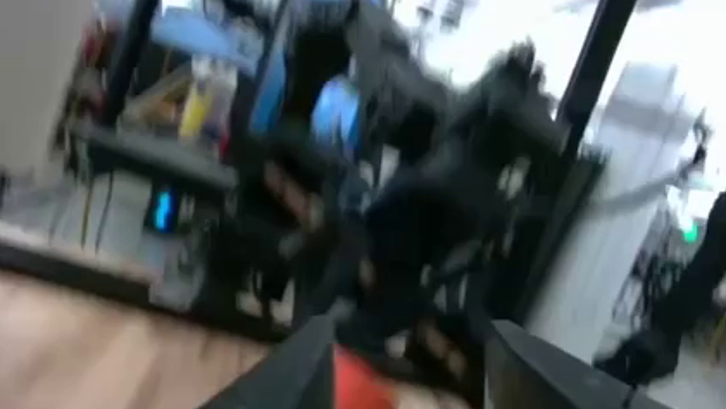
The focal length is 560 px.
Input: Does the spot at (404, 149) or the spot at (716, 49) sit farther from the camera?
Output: the spot at (716, 49)
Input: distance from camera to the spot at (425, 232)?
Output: ~32.4 cm
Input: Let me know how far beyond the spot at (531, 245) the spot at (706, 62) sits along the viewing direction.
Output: ~288.3 cm
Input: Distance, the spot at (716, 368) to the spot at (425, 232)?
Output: ~411.8 cm
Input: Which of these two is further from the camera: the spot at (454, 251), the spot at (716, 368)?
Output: the spot at (716, 368)
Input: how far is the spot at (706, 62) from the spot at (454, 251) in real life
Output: ~408.1 cm
